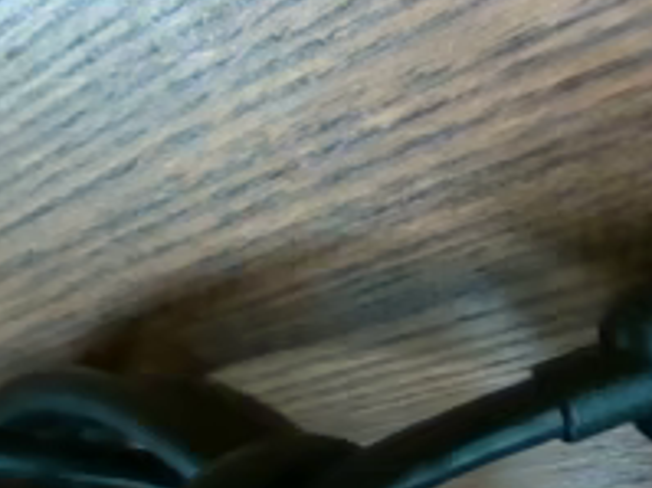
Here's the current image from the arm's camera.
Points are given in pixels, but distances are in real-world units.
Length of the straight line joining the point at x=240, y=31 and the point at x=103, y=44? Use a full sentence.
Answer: The estimated distance from the point at x=103, y=44 to the point at x=240, y=31 is 1.7cm.
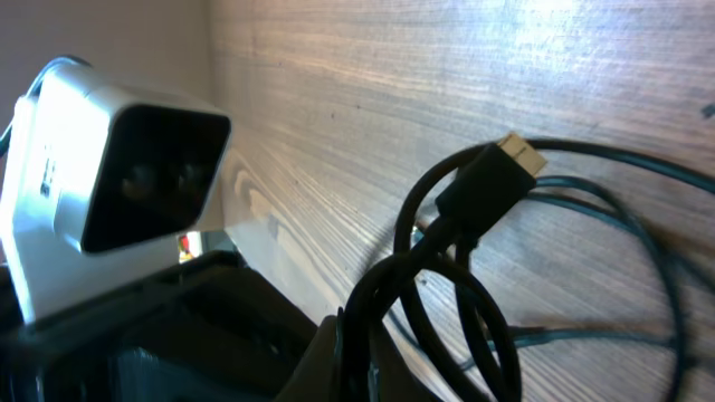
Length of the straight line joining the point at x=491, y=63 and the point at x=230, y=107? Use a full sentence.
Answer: The estimated distance from the point at x=230, y=107 to the point at x=491, y=63 is 55.5cm.
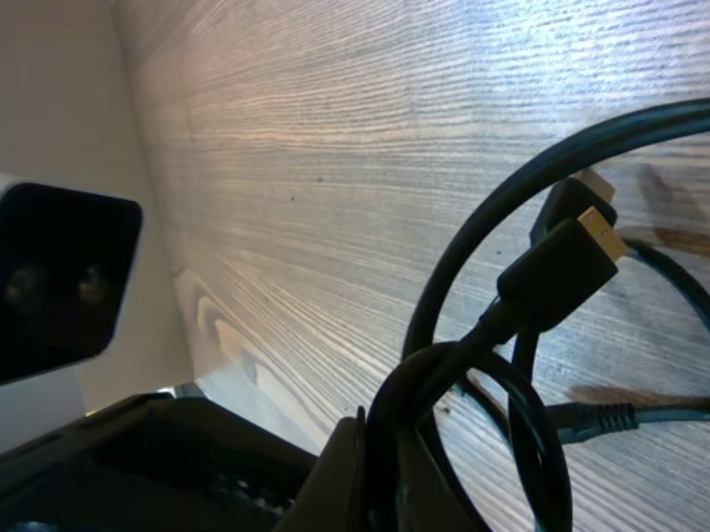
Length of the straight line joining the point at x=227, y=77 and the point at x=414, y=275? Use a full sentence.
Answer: The estimated distance from the point at x=414, y=275 to the point at x=227, y=77 is 26.0cm.
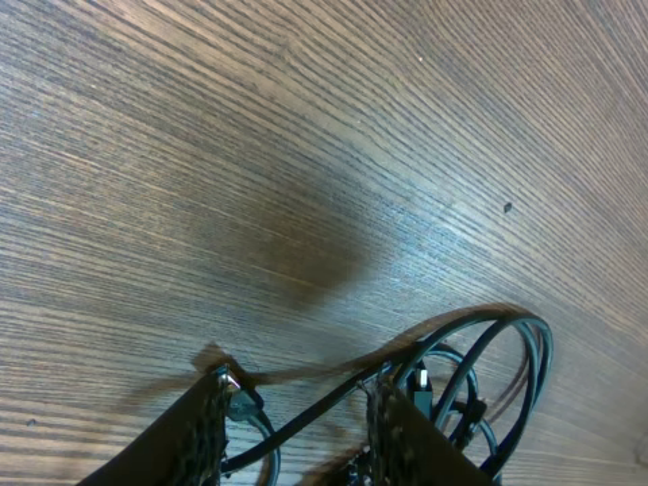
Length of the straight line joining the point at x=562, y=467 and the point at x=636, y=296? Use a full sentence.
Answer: The estimated distance from the point at x=636, y=296 to the point at x=562, y=467 is 18.2cm.
